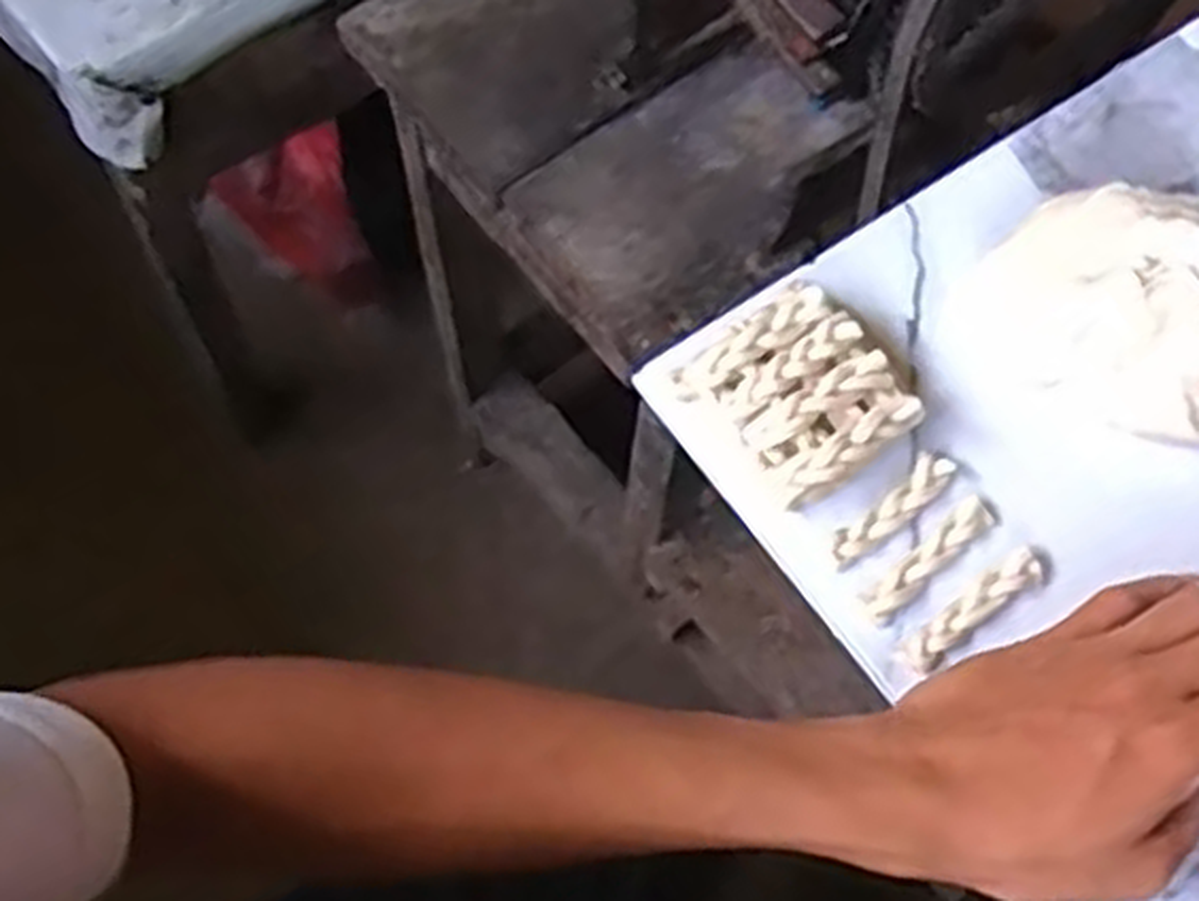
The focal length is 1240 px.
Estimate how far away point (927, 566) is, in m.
0.433
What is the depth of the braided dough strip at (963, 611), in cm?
42.6
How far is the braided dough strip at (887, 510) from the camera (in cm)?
44.3
